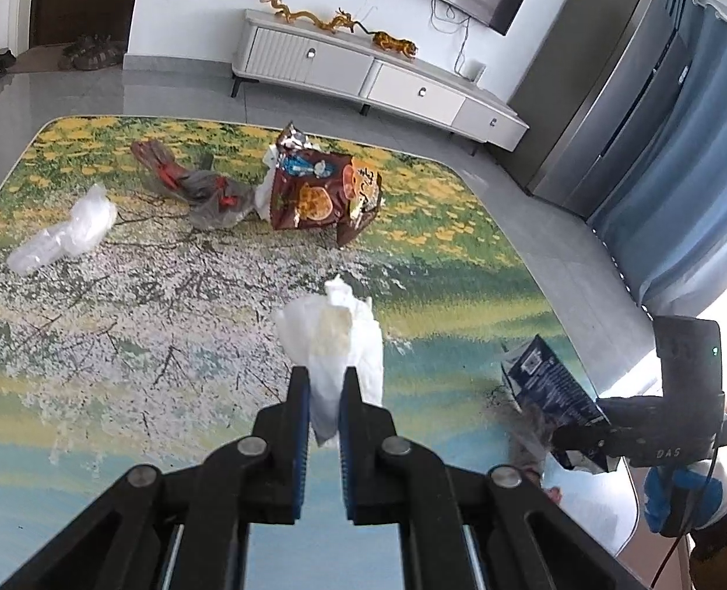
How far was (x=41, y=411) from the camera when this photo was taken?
0.13 metres

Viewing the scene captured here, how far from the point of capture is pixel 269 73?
4.518 ft

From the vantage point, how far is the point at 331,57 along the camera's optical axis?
1.40 m

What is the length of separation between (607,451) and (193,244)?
0.35 metres

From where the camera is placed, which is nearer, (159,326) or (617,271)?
(159,326)

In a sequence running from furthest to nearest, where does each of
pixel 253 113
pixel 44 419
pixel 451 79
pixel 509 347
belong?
pixel 451 79, pixel 253 113, pixel 509 347, pixel 44 419

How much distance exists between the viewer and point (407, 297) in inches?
12.11

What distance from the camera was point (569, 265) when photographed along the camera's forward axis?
174.5 cm

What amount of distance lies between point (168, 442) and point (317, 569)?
106 mm

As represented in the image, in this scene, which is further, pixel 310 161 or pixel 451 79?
pixel 451 79

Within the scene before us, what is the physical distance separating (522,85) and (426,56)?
80.3 cm

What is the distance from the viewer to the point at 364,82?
5.081ft

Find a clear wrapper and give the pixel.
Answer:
[62, 240]

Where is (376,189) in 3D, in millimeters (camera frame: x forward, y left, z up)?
(291, -12, 88)

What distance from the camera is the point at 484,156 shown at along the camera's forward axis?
2.24 m

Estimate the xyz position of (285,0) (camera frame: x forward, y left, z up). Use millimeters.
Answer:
(1296, 341, 1463)

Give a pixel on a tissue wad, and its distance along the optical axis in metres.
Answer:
(336, 339), 0.112 metres

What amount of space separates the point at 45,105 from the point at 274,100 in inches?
44.52

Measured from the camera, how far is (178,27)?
1.24 meters
